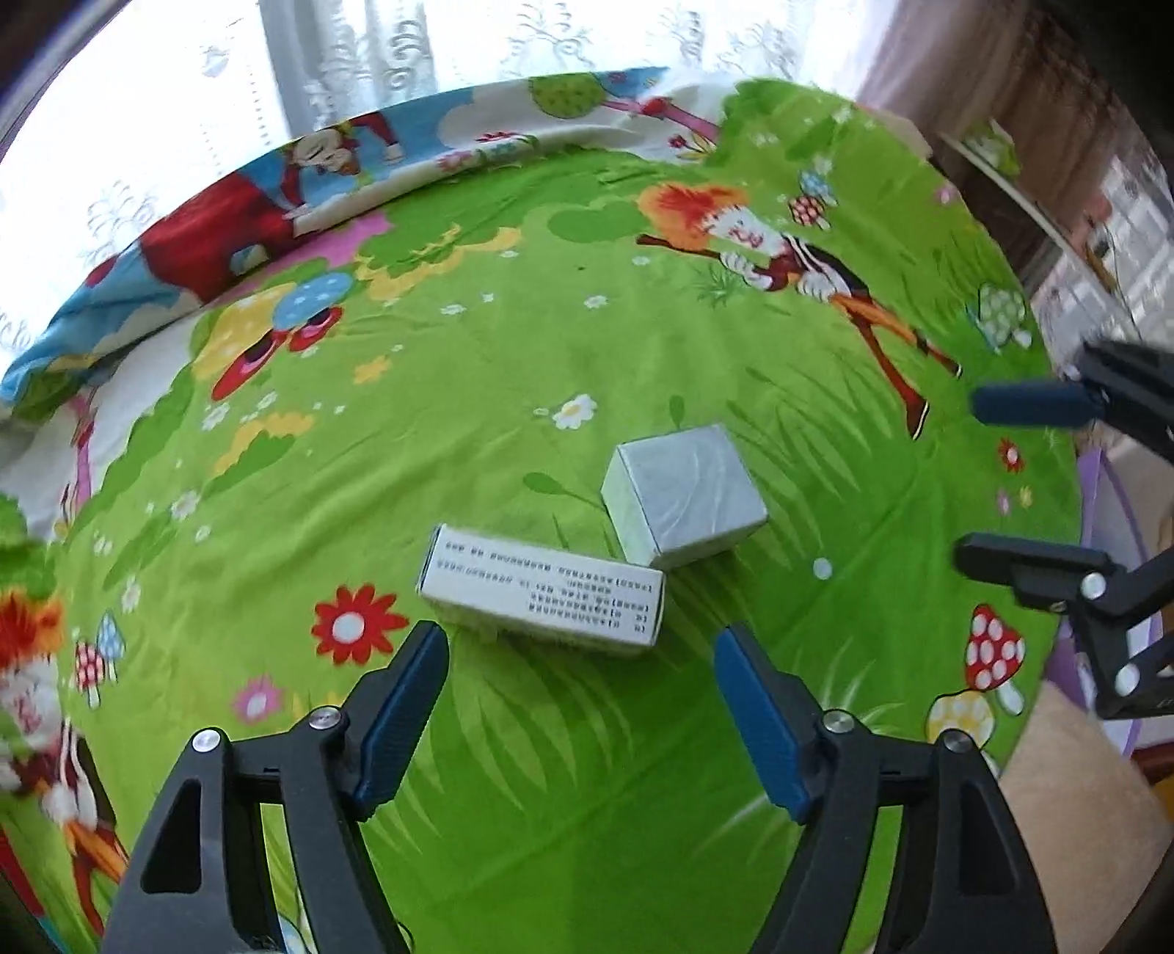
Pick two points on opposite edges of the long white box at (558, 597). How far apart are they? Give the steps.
True size ≈ 7.4 cm
Edges: (421, 568), (662, 619)
Size in pixels = sqrt((662 - 421)^2 + (619 - 568)^2) = 246 px
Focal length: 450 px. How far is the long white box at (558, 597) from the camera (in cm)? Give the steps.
Distance from the camera = focal length * true size / size in pixels = 450 * 7.4 / 246 = 13.5 cm
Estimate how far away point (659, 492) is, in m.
0.142
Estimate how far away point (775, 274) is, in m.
0.248
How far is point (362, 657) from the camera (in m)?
0.150
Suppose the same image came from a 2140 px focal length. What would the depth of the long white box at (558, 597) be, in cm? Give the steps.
Distance from the camera = focal length * true size / size in pixels = 2140 * 7.4 / 246 = 64.4 cm
